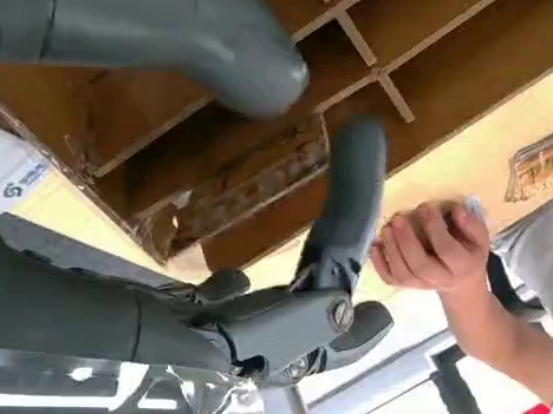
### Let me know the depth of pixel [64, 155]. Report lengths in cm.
17.5 cm

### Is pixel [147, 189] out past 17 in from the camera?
no

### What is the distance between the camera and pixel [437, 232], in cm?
49.4 cm

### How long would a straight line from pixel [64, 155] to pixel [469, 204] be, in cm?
44.9 cm

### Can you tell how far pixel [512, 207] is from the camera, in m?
0.567 m

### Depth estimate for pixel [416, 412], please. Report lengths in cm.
357.1 cm

